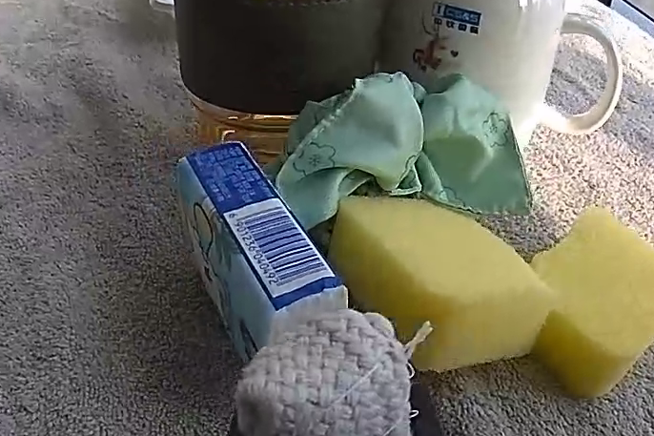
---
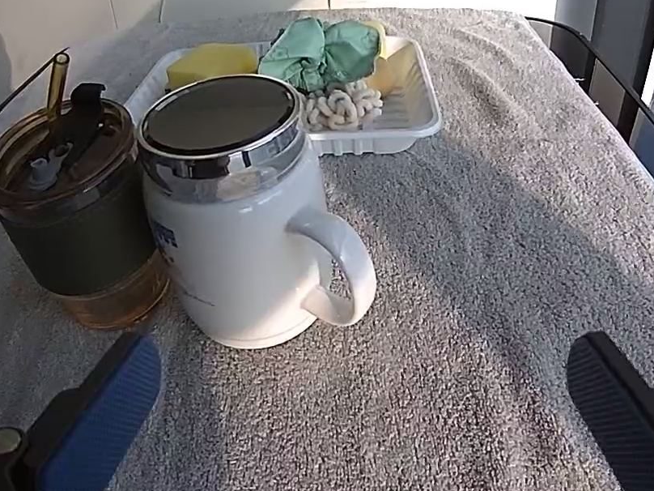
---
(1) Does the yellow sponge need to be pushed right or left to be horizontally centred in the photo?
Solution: Right
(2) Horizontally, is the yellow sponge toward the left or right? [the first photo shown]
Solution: Right
